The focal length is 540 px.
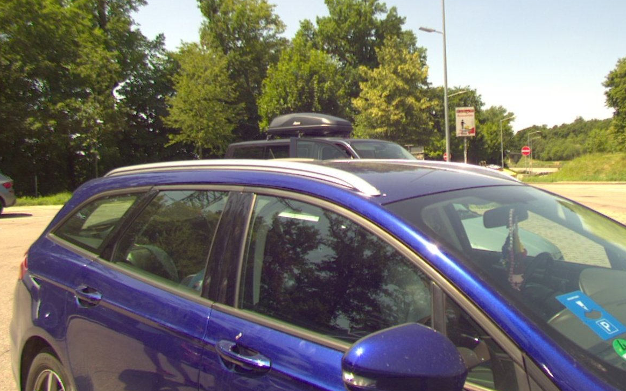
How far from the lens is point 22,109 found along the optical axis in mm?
25991

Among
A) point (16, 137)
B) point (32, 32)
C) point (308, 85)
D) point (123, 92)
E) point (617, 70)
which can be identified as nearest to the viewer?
point (32, 32)

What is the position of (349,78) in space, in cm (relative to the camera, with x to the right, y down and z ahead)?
(479, -1459, 6808)

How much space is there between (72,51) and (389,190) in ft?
99.2

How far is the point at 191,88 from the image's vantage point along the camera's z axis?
30535 millimetres

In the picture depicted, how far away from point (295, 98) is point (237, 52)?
15691 millimetres

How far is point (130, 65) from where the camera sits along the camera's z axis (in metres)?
36.9

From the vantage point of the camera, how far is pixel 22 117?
2602cm

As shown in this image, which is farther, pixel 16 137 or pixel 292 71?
pixel 292 71

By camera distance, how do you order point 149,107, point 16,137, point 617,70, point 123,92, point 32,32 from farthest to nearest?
point 617,70 → point 123,92 → point 149,107 → point 16,137 → point 32,32

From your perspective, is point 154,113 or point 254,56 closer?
point 154,113

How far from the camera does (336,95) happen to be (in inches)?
1452

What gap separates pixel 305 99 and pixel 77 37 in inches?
547

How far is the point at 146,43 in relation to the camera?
1728 inches

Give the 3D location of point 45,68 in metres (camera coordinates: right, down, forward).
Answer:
(-12.64, -5.92, 26.61)

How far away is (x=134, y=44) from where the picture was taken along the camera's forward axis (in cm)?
3773

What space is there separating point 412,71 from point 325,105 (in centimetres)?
1272

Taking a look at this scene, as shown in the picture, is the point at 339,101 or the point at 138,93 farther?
the point at 138,93

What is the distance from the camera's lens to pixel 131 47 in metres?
38.0

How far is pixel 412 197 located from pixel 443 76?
2519 centimetres

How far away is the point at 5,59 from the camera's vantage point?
1028 inches

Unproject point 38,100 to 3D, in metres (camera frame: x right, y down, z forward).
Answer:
(-13.01, -4.46, 26.83)

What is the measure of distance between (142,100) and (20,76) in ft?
42.0
